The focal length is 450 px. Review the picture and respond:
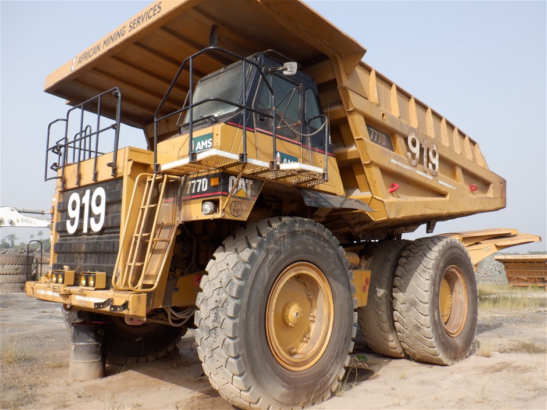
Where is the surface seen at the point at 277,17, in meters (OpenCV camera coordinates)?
(0.04, -1.83, 4.39)

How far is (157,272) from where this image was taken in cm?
383

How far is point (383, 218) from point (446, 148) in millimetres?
2639

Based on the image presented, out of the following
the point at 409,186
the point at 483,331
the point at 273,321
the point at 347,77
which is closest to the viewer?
the point at 273,321

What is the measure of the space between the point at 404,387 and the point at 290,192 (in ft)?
7.69

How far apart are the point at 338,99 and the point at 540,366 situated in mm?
4100

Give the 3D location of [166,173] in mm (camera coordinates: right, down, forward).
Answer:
(-940, -282, 3949)

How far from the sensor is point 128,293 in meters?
3.64

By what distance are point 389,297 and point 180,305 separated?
296cm

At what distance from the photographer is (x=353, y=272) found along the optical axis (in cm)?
534

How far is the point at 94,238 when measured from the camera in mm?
4488

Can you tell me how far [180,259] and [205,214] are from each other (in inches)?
43.1

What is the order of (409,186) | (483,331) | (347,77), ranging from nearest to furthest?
(347,77) < (409,186) < (483,331)

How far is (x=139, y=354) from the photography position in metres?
5.75

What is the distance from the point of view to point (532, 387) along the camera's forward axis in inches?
183

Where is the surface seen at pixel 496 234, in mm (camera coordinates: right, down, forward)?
(4373, 572, 8812)

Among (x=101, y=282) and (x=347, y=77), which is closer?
(x=101, y=282)

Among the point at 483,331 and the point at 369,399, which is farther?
the point at 483,331

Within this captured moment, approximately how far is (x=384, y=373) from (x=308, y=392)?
164 centimetres

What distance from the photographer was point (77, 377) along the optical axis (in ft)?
16.0

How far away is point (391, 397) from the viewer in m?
4.27

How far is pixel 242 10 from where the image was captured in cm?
435
